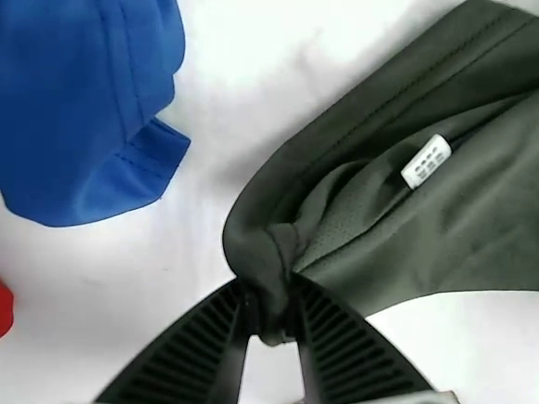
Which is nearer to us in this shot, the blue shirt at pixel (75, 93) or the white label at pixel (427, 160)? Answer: Closer: the blue shirt
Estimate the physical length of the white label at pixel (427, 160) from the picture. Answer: 2cm, roughly.
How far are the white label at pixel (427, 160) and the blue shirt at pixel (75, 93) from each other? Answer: Around 12cm.
